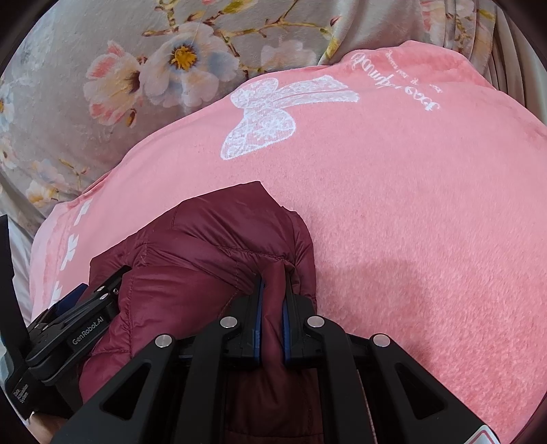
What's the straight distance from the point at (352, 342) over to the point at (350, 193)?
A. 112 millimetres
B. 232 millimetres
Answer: A. 112 millimetres
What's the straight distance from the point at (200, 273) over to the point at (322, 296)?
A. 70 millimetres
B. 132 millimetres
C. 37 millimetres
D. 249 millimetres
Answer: A. 70 millimetres
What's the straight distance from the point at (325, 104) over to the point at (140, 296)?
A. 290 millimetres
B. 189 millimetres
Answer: A. 290 millimetres
